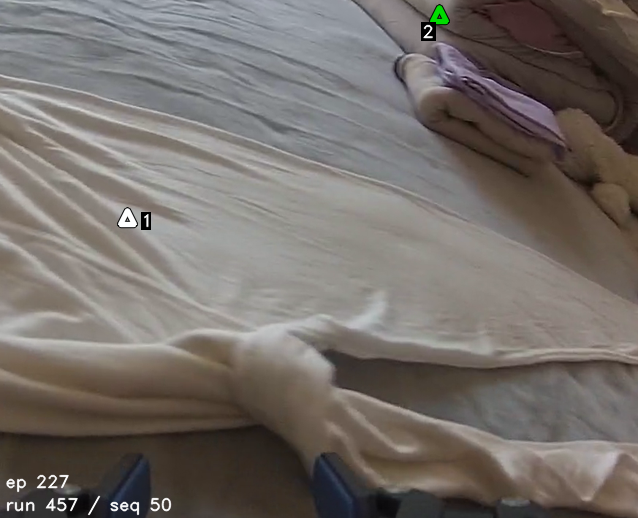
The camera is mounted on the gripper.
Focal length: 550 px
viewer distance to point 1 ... 9.9in
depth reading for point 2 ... 34.1in
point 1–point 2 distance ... 31.4in
